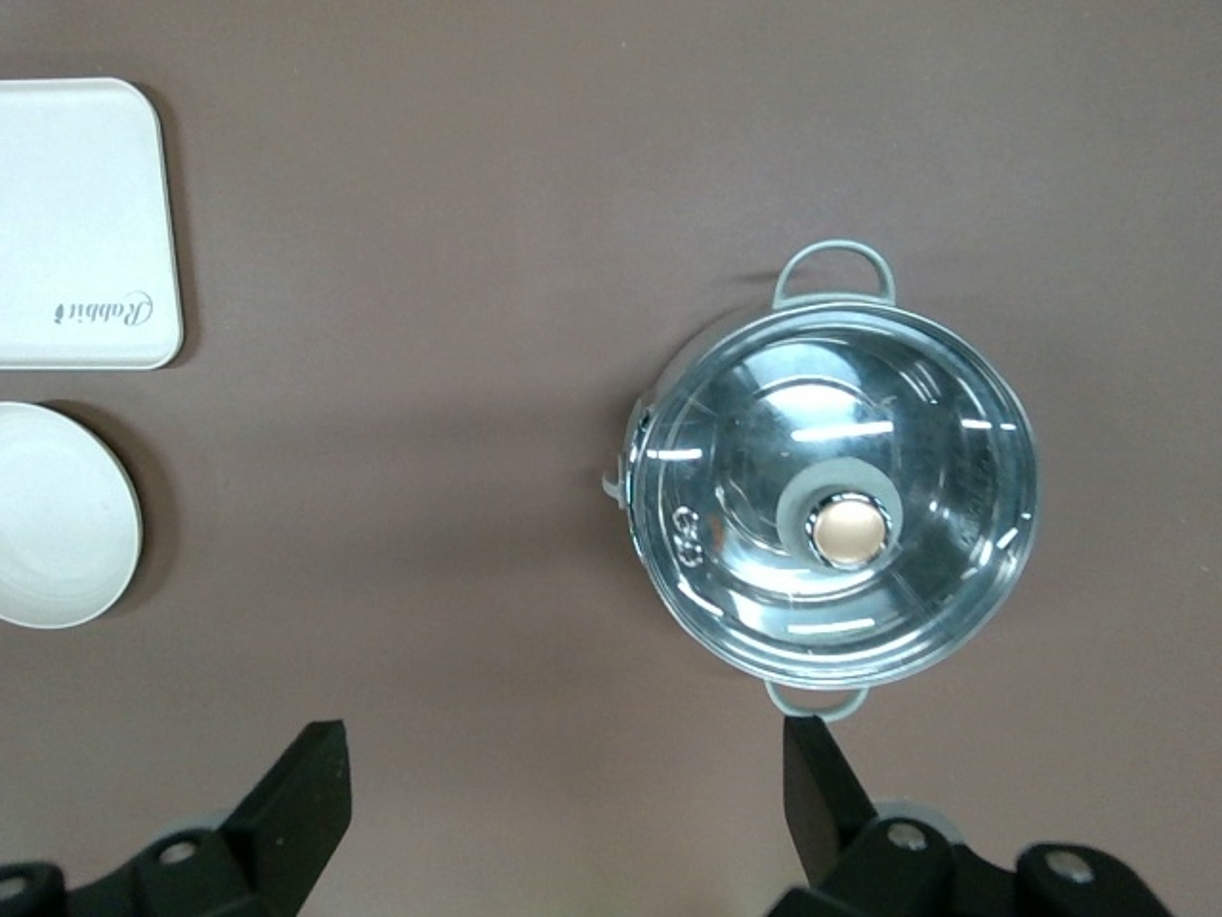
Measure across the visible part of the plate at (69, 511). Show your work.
Physical size ≈ 18.3 cm
Edges: (70, 419), (70, 625)
Size in pixels = 625 - 419 = 206 px
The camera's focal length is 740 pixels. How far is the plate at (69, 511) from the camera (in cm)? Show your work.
Distance = focal length · physical size / size in pixels = 740 · 18.3 / 206 = 65.7 cm
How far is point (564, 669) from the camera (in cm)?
62.6
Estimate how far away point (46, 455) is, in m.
0.628
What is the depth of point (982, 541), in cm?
50.3
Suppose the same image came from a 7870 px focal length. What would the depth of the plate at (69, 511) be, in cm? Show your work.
Distance = focal length · physical size / size in pixels = 7870 · 18.3 / 206 = 699.1 cm
